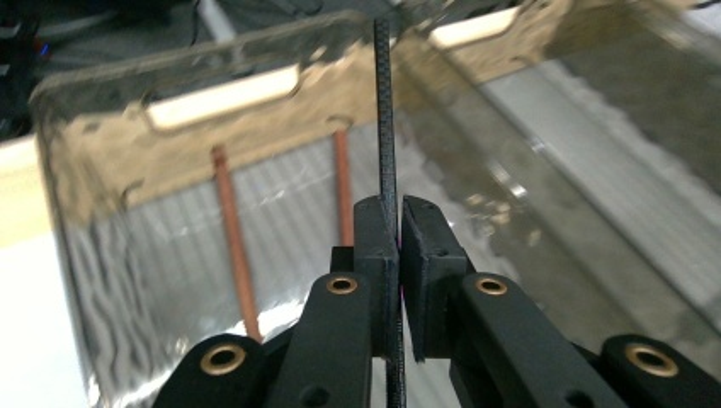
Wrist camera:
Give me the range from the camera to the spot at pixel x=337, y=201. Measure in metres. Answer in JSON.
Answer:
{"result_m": 0.220}
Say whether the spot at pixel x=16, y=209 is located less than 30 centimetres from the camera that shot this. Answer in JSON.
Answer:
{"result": true}
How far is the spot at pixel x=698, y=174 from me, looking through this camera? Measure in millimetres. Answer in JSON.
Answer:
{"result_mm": 251}
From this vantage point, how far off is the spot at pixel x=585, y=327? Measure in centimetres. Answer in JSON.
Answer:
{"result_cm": 14.2}
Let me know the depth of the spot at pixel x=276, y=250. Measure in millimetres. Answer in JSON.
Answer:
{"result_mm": 201}
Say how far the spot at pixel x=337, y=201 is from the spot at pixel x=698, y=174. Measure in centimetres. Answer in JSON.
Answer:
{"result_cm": 24.8}
